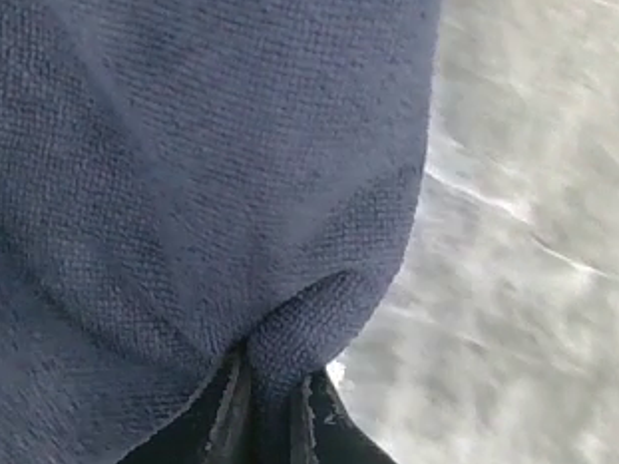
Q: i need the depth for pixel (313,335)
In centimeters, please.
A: 13.1 cm
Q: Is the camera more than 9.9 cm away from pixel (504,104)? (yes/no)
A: yes
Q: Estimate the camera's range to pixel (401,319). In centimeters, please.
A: 16.4 cm
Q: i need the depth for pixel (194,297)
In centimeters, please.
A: 13.0 cm
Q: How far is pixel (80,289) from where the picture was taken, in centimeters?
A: 13.2 cm
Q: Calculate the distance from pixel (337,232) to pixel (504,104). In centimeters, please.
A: 5.1 cm
